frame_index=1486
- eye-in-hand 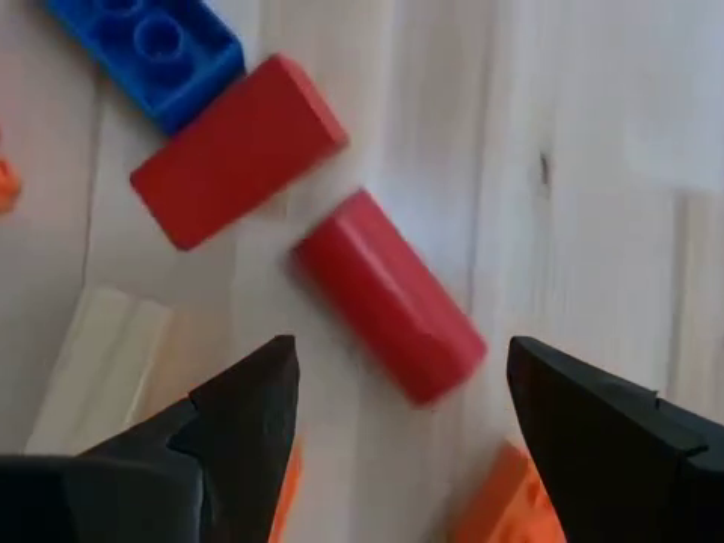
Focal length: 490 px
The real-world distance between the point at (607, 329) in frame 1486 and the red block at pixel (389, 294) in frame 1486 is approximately 0.088m.
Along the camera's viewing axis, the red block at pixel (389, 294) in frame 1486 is 0.135m out.
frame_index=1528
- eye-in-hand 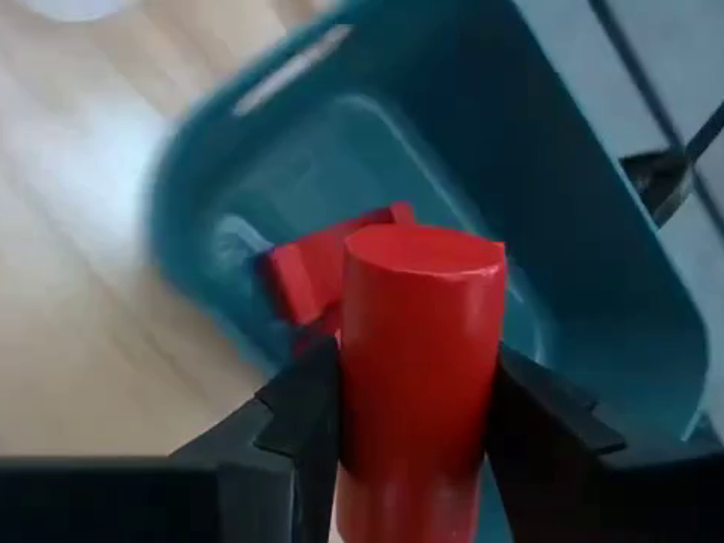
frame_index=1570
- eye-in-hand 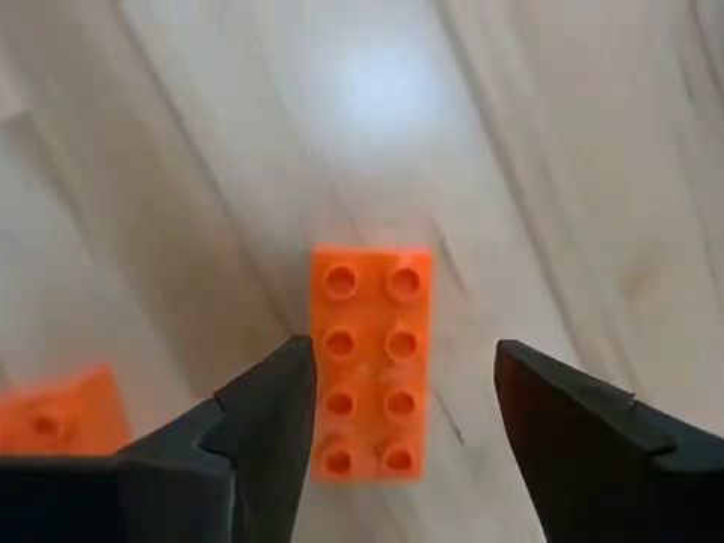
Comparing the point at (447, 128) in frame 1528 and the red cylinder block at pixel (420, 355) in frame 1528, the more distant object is the point at (447, 128) in frame 1528.
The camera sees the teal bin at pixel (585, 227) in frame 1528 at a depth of 0.208m.
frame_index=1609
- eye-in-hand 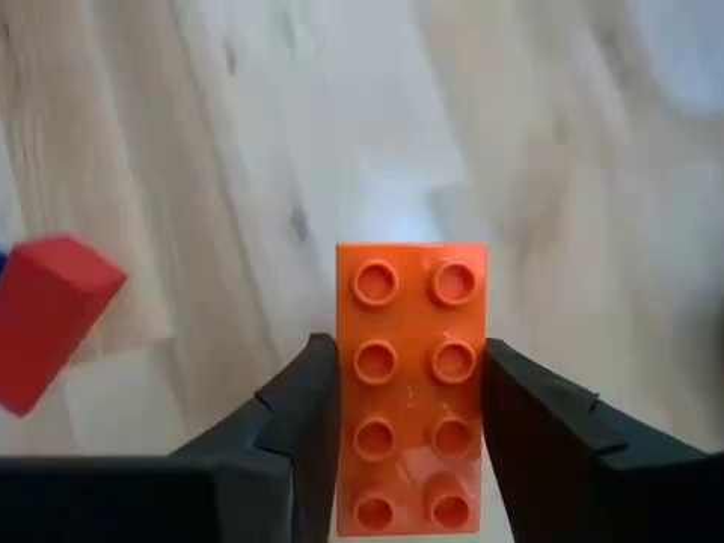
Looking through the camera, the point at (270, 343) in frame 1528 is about 0.203m away.
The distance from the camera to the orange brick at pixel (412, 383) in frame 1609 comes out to 0.101m.
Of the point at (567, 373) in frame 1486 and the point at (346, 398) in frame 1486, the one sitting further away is the point at (346, 398) in frame 1486.
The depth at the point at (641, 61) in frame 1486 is 0.179m.
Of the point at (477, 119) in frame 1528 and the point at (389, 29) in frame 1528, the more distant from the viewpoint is the point at (477, 119) in frame 1528.
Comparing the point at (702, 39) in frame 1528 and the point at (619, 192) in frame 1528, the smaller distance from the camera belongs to the point at (619, 192) in frame 1528.
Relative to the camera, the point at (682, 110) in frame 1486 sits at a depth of 0.181m.
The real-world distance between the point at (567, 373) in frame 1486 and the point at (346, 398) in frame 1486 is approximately 0.085m.
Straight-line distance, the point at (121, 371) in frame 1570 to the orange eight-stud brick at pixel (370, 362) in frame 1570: 0.074m.
